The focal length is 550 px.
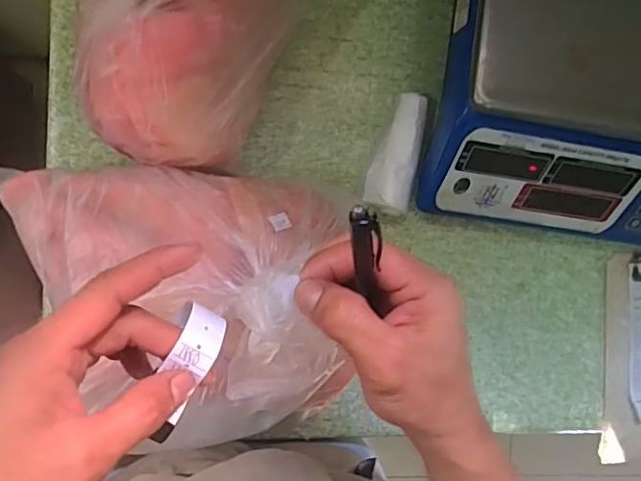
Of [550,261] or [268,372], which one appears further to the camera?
[550,261]

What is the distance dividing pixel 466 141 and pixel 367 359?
0.26m

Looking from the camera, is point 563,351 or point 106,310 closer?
point 106,310

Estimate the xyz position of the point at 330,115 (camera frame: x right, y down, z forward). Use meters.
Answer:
(0.009, -0.119, 0.525)

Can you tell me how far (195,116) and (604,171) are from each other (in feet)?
1.16

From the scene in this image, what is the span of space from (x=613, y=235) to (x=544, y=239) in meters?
0.06

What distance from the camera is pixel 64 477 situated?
8.80 inches

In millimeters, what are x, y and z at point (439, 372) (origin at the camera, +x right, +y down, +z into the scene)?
(60, 67, 277)

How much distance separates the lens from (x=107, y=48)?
0.37 m

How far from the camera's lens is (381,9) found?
528 millimetres

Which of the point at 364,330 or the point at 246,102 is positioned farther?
the point at 246,102

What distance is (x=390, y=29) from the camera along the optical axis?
530mm

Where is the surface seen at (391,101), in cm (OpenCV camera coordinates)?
(6.9, -13.6, 53.7)

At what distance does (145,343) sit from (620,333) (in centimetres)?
50.5

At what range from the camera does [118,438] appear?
0.24 m

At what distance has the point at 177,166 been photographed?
16.97 inches

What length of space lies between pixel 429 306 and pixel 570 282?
0.36m

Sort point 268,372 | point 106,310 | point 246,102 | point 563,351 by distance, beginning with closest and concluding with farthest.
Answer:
point 106,310
point 268,372
point 246,102
point 563,351

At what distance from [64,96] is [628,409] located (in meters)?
0.63

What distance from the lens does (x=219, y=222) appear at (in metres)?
0.40

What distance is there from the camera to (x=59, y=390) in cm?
23.6

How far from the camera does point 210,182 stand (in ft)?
1.36

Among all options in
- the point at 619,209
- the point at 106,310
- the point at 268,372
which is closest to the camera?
the point at 106,310
